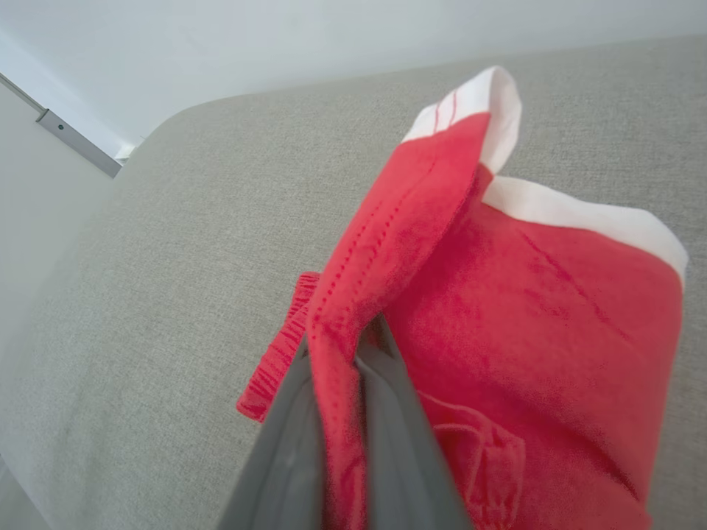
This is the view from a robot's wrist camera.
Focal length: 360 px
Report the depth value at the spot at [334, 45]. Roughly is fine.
Its depth is about 21 inches.
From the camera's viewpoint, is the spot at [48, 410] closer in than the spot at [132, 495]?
no
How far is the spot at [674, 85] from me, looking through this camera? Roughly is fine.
Roughly 8 inches from the viewpoint.
